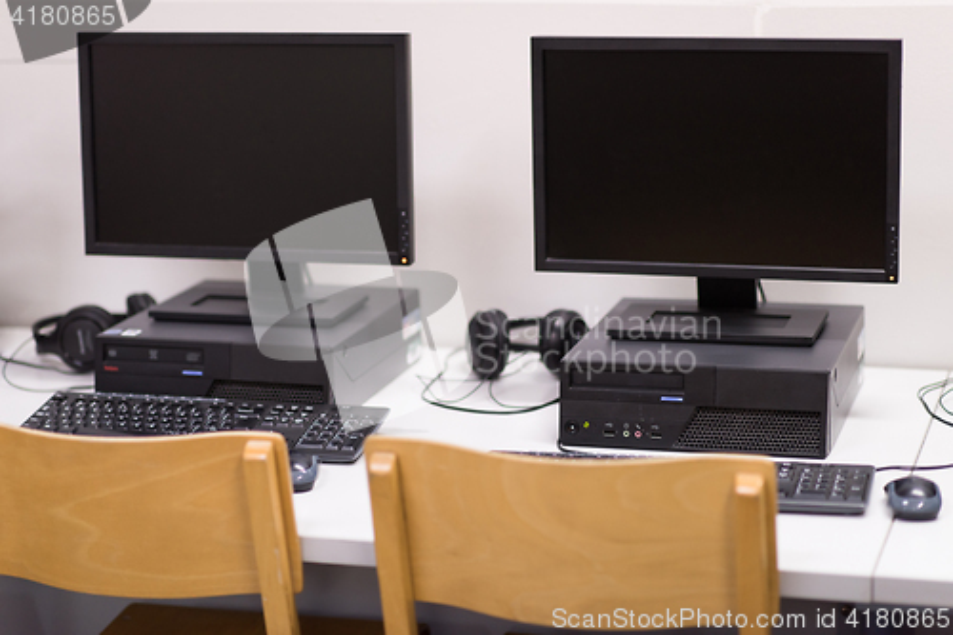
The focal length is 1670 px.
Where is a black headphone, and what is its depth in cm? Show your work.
Pixel: (82, 330)
Edge pixels: (37, 351), (153, 300)
Apparent size = √((153 - 37)² + (351 - 300)²) = 127 px
True size ≈ 18.8 cm
Distance = focal length × true size / apparent size = 1670 × 18.8 / 127 = 247.2 cm
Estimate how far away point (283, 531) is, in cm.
186.8
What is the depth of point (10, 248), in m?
2.724
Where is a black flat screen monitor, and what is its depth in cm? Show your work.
Pixel: (719, 161)
Edge pixels: (536, 149), (898, 168)
Apparent size = √((898 - 536)² + (168 - 149)²) = 362 px
True size ≈ 47.2 cm
Distance = focal length × true size / apparent size = 1670 × 47.2 / 362 = 217.7 cm
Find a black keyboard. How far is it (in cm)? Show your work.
Pixel: (791, 481)
Edge pixels: (502, 450), (868, 492)
Apparent size = √((868 - 502)² + (492 - 450)²) = 368 px
True size ≈ 42.7 cm
Distance = focal length × true size / apparent size = 1670 × 42.7 / 368 = 193.8 cm
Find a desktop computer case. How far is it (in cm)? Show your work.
Pixel: (244, 361)
Edge pixels: (96, 365), (420, 349)
Apparent size = √((420 - 96)² + (365 - 349)²) = 324 px
True size ≈ 45.0 cm
Distance = focal length × true size / apparent size = 1670 × 45.0 / 324 = 231.9 cm
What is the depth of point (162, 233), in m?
2.397
